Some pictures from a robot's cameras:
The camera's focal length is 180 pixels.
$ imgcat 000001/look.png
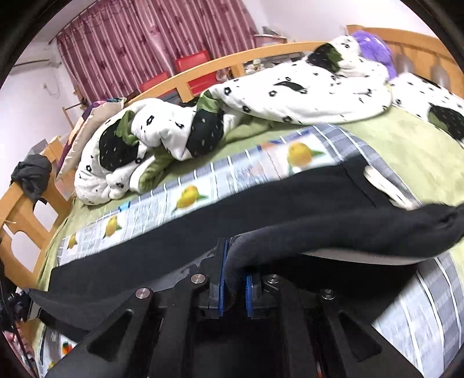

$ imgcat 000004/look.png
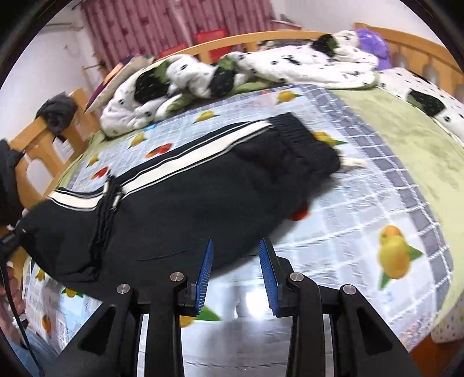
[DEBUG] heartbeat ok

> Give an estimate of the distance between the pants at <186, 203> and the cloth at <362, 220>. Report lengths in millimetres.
~234 millimetres
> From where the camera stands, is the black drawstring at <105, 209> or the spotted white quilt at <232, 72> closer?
The black drawstring is nearer the lens.
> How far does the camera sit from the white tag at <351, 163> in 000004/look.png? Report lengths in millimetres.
The camera is 237 millimetres from the white tag at <351, 163> in 000004/look.png.
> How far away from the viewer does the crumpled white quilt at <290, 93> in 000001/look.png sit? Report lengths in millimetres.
It's roughly 422 millimetres from the lens.
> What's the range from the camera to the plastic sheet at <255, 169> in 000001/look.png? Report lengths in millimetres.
I'd say 355 millimetres.
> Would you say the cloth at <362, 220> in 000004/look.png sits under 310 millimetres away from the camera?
Yep
